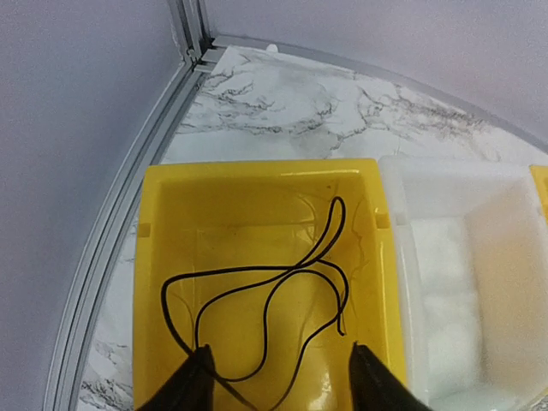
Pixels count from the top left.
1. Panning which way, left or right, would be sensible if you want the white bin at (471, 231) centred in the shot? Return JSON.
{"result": "right"}
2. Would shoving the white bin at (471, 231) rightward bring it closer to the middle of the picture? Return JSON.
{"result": "no"}
